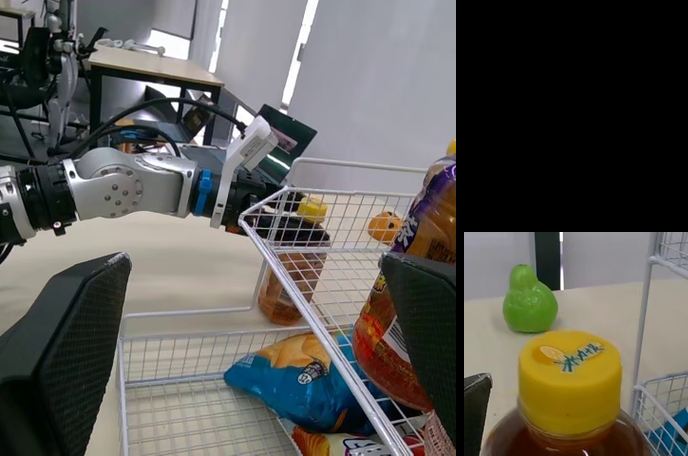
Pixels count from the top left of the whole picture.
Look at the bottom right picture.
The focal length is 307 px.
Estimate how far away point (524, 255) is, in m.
0.666
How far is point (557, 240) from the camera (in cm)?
64.2
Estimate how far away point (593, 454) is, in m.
0.088
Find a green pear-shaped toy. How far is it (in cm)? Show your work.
Position in the image: (529, 301)
Endpoints: (524, 332), (537, 278)
Apparent size = √((537 − 524)² + (332 − 278)²) = 56 px
Physical size ≈ 7.4 cm
Distance = focal length × physical size ÷ apparent size = 307 × 7.4 ÷ 56 = 40.6 cm
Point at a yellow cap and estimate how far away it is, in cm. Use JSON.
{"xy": [570, 388], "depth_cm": 6.9}
